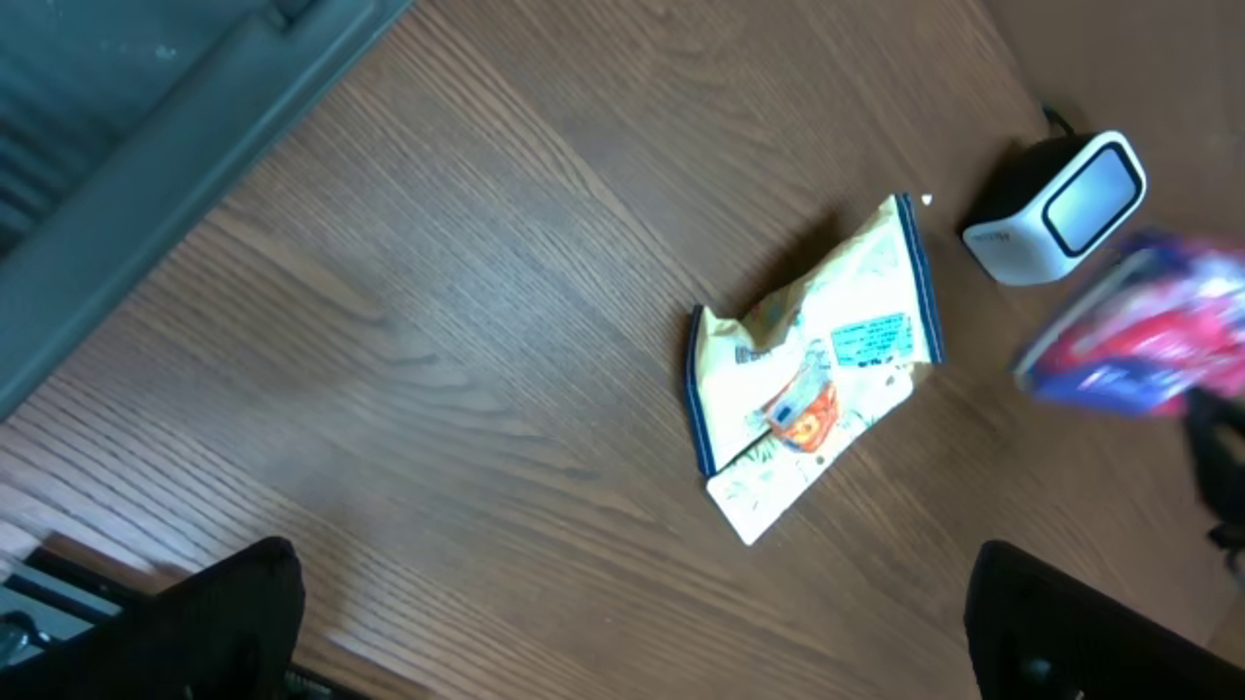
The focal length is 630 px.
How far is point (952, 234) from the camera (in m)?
0.579
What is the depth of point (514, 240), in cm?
41.5
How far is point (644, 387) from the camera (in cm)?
46.8
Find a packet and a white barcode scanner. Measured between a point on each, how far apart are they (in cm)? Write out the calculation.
Packet: at (802, 368), depth ≈ 45.8 cm
White barcode scanner: at (1065, 191), depth ≈ 52.8 cm
Offset in the image plane ≈ 28.4 cm
Depth offset = 52.8 - 45.8 = 7.0 cm
Distance = √(offset in the image plane² + depth offset²) = √(28.4² + 7.0²) = 29.2 cm
